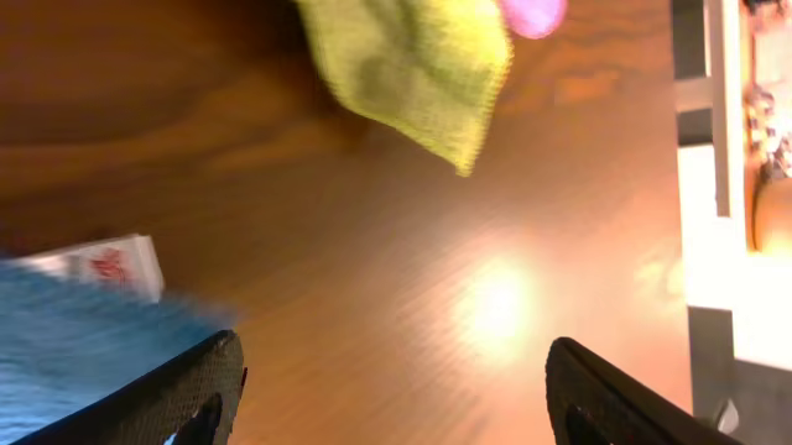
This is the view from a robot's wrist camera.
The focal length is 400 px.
The approach-axis offset between the TCP and the fuzzy blue cloth at (87,338) is 11 mm.
Along where the gripper points, the separation between its tips and the light green cloth at (413,55) is 92 mm.
Along its own axes, the gripper should go toward the light green cloth at (413,55) by 8 mm to the right and 65 mm up.
The off-center distance of the fuzzy blue cloth at (87,338) from the gripper centerline is 82 mm to the left.
